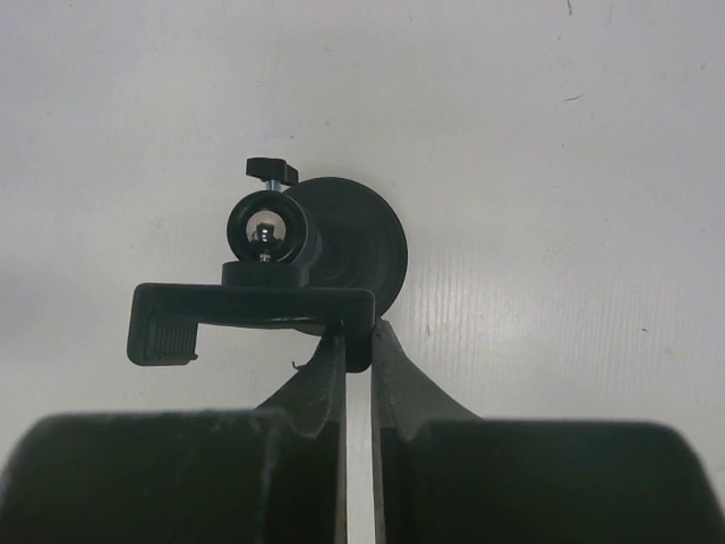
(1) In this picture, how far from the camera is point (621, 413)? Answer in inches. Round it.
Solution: That's 12in.
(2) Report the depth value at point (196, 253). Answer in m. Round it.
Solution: Looks like 0.32m.
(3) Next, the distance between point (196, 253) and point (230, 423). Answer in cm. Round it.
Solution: Approximately 31cm.
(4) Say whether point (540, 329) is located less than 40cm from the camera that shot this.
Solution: yes
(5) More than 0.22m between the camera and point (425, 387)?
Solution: no
